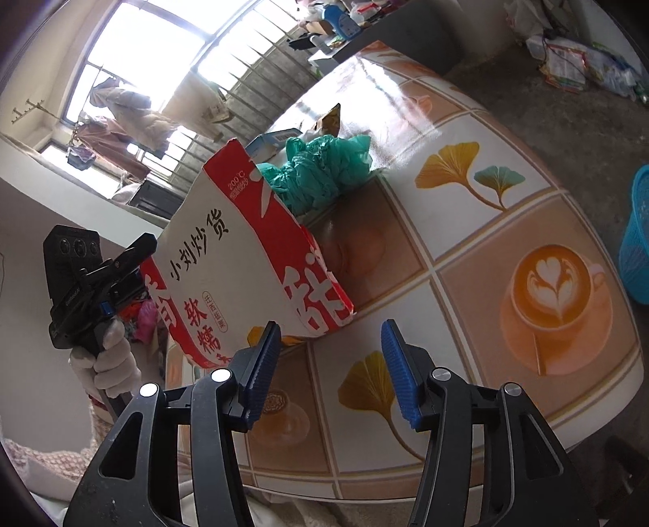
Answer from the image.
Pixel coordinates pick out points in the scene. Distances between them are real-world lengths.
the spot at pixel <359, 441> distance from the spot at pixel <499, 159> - 0.19 meters.
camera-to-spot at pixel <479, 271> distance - 0.11 meters.
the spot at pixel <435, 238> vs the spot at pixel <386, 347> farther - The spot at pixel <435, 238>.
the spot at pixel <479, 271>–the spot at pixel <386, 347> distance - 0.06 meters.
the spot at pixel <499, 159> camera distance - 0.12 meters.
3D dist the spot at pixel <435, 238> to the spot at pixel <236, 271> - 0.12 meters.
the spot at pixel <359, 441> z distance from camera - 0.12 meters.
